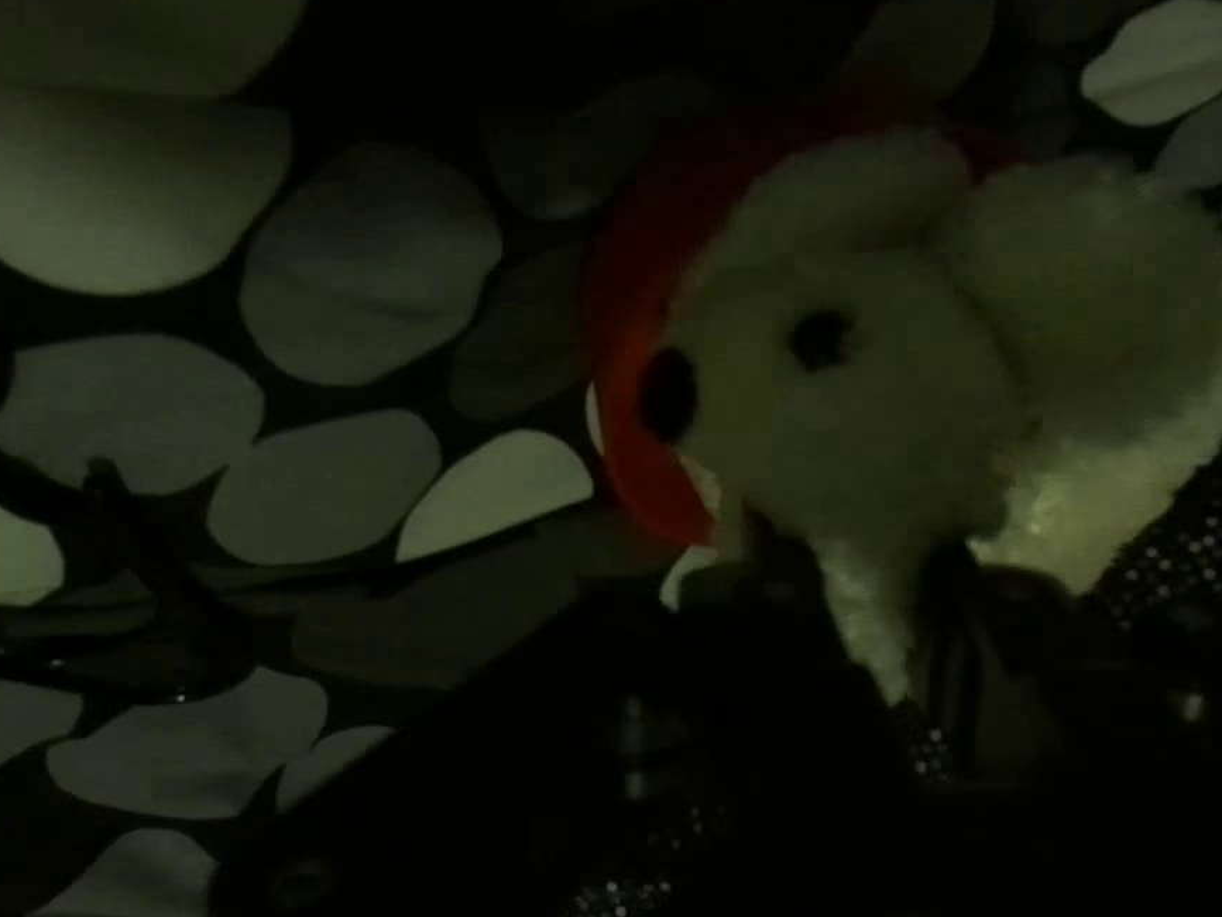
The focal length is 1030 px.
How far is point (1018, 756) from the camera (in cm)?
10.5
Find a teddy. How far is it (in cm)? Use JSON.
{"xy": [940, 353], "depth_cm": 14.4}
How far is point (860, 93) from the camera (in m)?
0.227
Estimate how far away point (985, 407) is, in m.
0.145
